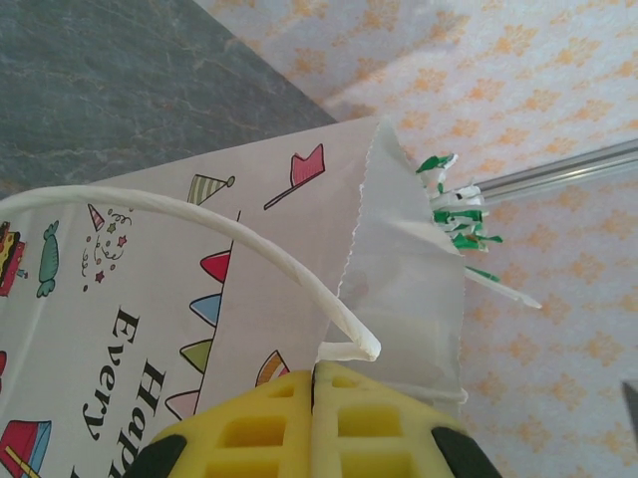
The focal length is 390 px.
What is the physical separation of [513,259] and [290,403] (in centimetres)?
83.1

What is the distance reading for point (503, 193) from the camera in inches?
32.92

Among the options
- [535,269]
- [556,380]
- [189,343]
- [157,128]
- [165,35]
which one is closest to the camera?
[189,343]

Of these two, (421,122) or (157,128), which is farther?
(421,122)

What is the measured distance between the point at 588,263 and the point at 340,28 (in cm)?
59.5

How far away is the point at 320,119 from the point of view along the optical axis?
64.7cm

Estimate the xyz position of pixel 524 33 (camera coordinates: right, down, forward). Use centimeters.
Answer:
(28.3, -27.8, 52.2)

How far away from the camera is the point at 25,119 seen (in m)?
0.315

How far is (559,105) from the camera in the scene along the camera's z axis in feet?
2.088

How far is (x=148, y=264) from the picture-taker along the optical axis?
14.3 cm

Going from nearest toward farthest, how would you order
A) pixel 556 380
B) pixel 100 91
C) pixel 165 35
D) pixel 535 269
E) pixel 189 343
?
pixel 189 343 < pixel 100 91 < pixel 165 35 < pixel 556 380 < pixel 535 269

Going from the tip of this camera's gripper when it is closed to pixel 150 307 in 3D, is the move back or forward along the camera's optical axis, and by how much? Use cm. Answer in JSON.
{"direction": "forward", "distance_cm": 4.4}

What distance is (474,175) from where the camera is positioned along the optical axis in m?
0.844

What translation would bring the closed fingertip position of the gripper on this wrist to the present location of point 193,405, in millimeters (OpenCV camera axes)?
(-37, 15, 22)

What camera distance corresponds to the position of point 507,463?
685 mm

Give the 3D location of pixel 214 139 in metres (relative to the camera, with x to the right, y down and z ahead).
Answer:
(-0.118, -0.119, 0.464)

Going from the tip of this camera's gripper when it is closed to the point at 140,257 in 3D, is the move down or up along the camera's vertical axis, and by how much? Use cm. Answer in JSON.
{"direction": "up", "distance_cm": 2.8}

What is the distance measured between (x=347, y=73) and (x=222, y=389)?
585 mm

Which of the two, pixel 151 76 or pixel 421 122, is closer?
pixel 151 76

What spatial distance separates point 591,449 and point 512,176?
509mm

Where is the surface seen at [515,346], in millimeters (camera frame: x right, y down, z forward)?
(383, 202, 739)

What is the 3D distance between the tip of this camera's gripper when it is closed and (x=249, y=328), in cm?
2.8

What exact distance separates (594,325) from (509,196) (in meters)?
0.298

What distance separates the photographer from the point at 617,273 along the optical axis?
2.206ft

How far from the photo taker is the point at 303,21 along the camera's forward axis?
52.7cm

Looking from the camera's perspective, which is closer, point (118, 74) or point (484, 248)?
point (118, 74)

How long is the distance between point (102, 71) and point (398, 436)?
42.4cm
